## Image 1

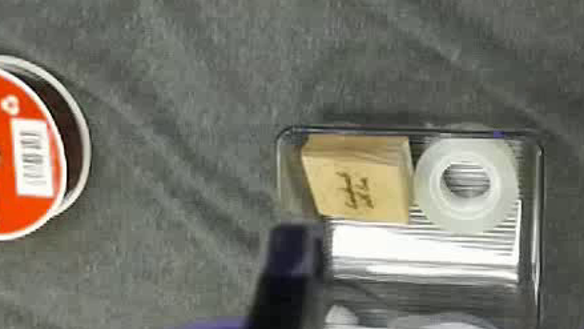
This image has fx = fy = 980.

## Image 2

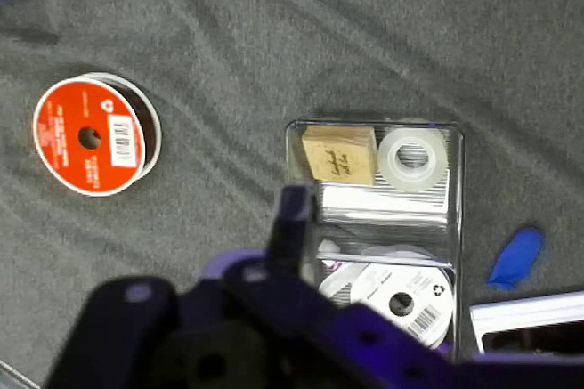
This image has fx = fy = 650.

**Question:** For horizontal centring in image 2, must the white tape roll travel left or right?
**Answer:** Left

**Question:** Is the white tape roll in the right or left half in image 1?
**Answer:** Right

